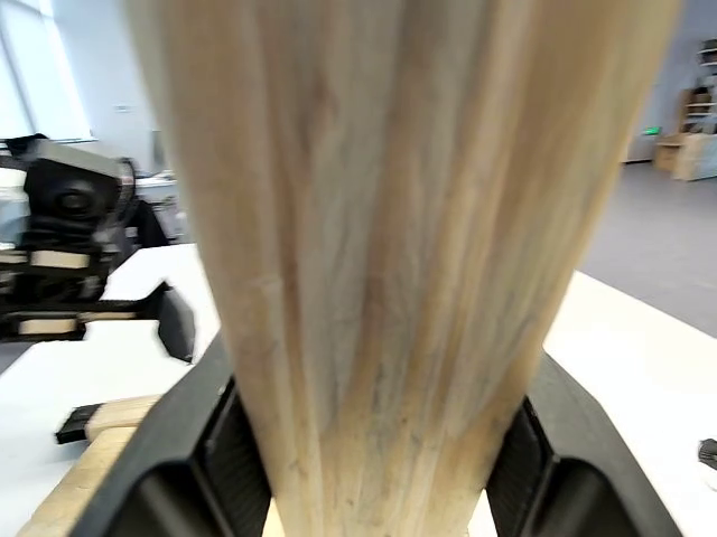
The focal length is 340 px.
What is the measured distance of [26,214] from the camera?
16.7 centimetres

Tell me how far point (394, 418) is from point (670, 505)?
222 millimetres

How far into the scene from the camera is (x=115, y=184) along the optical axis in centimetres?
17.9

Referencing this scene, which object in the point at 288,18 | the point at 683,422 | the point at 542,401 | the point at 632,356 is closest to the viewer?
the point at 288,18

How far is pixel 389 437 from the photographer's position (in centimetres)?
6.1

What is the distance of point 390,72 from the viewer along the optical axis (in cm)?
3.8

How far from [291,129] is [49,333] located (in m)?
0.226

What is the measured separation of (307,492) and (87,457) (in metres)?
0.226

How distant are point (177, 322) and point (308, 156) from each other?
0.557 ft

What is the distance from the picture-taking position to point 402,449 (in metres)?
0.062

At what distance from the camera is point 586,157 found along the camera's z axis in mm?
41

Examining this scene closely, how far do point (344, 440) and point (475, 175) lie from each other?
4.9cm

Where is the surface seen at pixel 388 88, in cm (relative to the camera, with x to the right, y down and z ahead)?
(0.2, -2.2, 3.9)

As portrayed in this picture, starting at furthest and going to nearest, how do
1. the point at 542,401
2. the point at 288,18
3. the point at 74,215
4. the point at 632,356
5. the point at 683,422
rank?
the point at 632,356
the point at 683,422
the point at 74,215
the point at 542,401
the point at 288,18

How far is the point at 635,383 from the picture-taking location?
0.866 feet

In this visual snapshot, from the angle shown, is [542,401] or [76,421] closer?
[542,401]

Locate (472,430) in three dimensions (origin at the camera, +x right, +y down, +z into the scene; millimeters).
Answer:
(17, 26, 60)

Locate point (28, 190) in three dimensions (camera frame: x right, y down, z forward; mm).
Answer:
(-167, -46, 164)

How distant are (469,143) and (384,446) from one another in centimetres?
5.1

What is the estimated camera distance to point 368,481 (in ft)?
0.214

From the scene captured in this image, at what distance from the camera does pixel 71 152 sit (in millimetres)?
170

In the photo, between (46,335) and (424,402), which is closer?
(424,402)

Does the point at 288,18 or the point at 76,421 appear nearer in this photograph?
the point at 288,18
